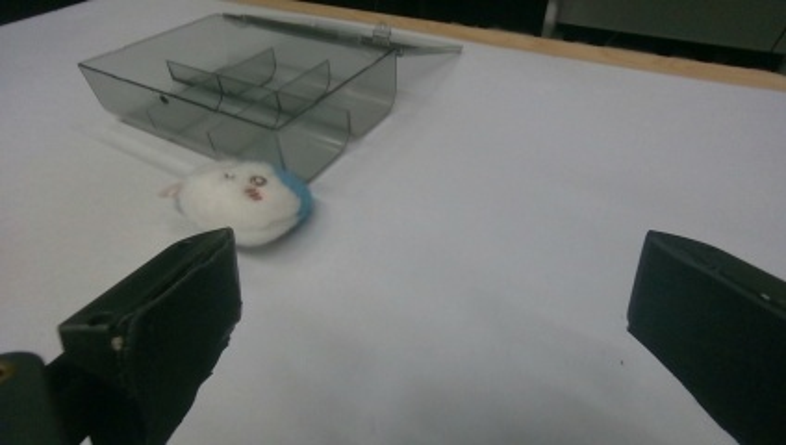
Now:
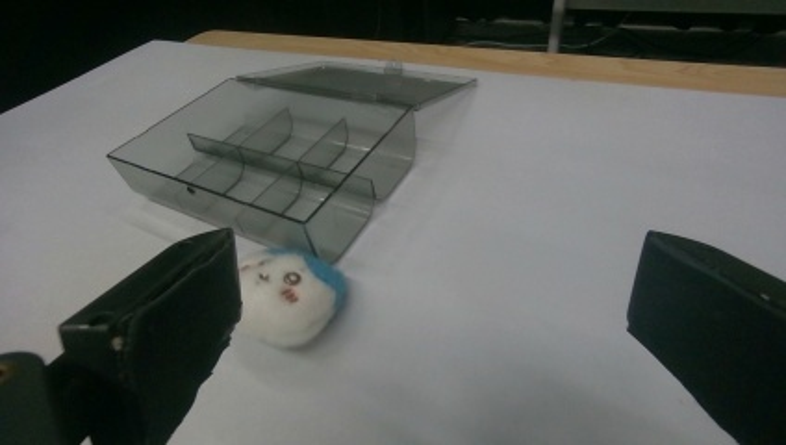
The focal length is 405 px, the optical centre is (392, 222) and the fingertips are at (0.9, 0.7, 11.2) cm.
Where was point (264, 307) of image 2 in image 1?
[227, 200]
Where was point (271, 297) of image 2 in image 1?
[235, 193]
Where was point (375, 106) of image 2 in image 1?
[359, 49]
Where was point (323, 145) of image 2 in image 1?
[305, 85]
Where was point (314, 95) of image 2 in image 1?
[299, 36]
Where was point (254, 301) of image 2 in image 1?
[217, 194]
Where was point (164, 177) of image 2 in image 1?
[137, 86]
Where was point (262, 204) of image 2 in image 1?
[233, 113]
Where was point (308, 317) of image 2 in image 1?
[270, 216]
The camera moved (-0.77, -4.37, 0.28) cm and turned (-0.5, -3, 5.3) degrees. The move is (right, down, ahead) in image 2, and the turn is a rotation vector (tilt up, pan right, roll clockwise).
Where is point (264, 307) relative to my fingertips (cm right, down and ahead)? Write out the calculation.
Same point in image 1: (227, 200)
Lens distortion: small
Without the rotation = (227, 200) rotated by (0.5, 3, -5.3) degrees = (250, 211)
Parallax in y = 211 - 307 = -96 px
Pixels from centre = 211 - 222 = -11 px
Depth = (focal length * move down - pixels from centre * move ahead) / parallax = (405 * (-4.37) - (-11) * 0.28) / (-96) = (-1769.85 - (-3.08)) / (-96) = -1766.77 / (-96) = 18.4 cm
Right of the camera = (x - centre x) * depth / focal length = (264 - 392) * 18.4 / 405 = -5.8 cm
Down from the camera = (y - centre y) * depth / focal length = (307 - 222) * 18.4 / 405 = 3.9 cm
Offset = (right, down, depth) - fingertips = (-5.8, 3.9, 18.4) - (0.9, 0.7, 11.2) = (-6.7, 3.2, 7.2) cm
If I closed now, would that point be between the fingertips? no
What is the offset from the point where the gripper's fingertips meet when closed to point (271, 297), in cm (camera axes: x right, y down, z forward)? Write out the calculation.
Same point in image 1: (235, 193)
Lens distortion: small
Without the rotation = (235, 193) rotated by (0.5, 3, -5.3) degrees = (257, 203)
Parallax in y = 203 - 297 = -94 px
Pixels from centre = 203 - 222 = -19 px
Depth = (focal length * move down - pixels from centre * move ahead) / parallax = (405 * (-4.37) - (-19) * 0.28) / (-94) = (-1769.85 - (-5.32)) / (-94) = -1764.53 / (-94) = 18.8 cm
Right of the camera = (x - centre x) * depth / focal length = (271 - 392) * 18.8 / 405 = -5.6 cm
Down from the camera = (y - centre y) * depth / focal length = (297 - 222) * 18.8 / 405 = 3.5 cm
Offset = (right, down, depth) - fingertips = (-5.6, 3.5, 18.8) - (0.9, 0.7, 11.2) = (-6.5, 2.8, 7.6) cm
If I closed now, would that point be between the fingertips? no
